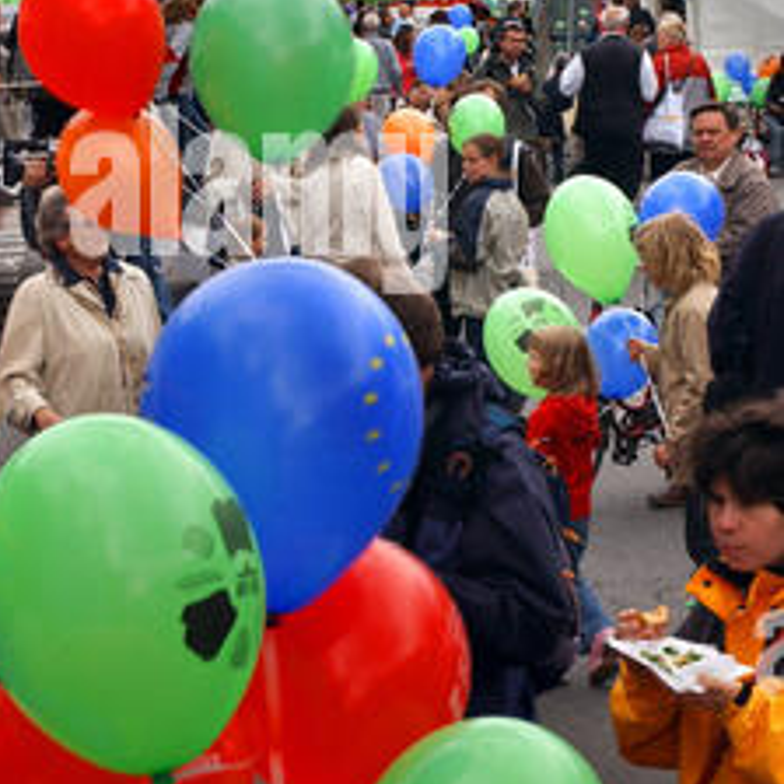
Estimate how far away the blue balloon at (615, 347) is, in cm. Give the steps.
Edge pixels: (621, 306), (621, 402)
Physical size ≈ 38.2 cm
Apparent size = 402 - 306 = 96 px
Focal length ≈ 2010 px
Depth = focal length · physical size / apparent size = 2010 · 38.2 / 96 = 799.8 cm
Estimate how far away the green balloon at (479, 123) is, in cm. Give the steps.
Edge pixels: (462, 97), (462, 152)
Physical size ≈ 29.9 cm
Apparent size = 152 - 97 = 55 px
Depth = focal length · physical size / apparent size = 2010 · 29.9 / 55 = 1092.7 cm
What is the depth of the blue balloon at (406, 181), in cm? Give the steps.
Edge pixels: (406, 154), (406, 216)
Physical size ≈ 28.8 cm
Apparent size = 216 - 154 = 62 px
Depth = focal length · physical size / apparent size = 2010 · 28.8 / 62 = 933.7 cm
